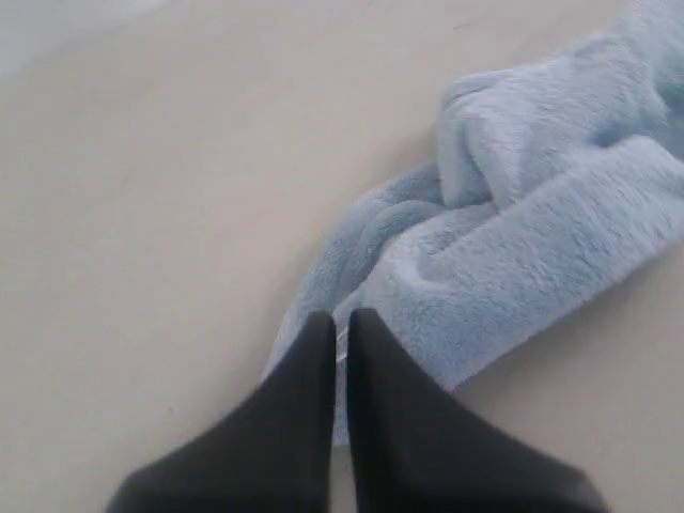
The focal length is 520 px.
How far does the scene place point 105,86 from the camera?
42.9 centimetres

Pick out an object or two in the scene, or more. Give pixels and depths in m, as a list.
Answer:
- towel (513,224): 0.249 m

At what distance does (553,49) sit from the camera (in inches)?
15.77

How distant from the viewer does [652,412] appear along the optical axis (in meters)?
0.26

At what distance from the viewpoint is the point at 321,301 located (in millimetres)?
293

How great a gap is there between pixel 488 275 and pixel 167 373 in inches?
6.83

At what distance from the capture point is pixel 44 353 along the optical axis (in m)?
0.29

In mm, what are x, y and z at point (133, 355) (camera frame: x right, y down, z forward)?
(-112, 67, 288)

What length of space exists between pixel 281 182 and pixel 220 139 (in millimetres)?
64

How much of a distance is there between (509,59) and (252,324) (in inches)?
10.82

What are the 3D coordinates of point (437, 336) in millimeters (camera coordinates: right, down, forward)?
(42, 44, 226)

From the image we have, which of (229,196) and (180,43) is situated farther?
(180,43)

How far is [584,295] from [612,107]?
0.11m

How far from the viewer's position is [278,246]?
32.2 cm

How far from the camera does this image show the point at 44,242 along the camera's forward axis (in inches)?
13.43

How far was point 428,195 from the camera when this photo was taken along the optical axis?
0.32m

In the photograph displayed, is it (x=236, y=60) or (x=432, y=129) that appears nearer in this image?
(x=432, y=129)

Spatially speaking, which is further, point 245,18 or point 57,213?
point 245,18
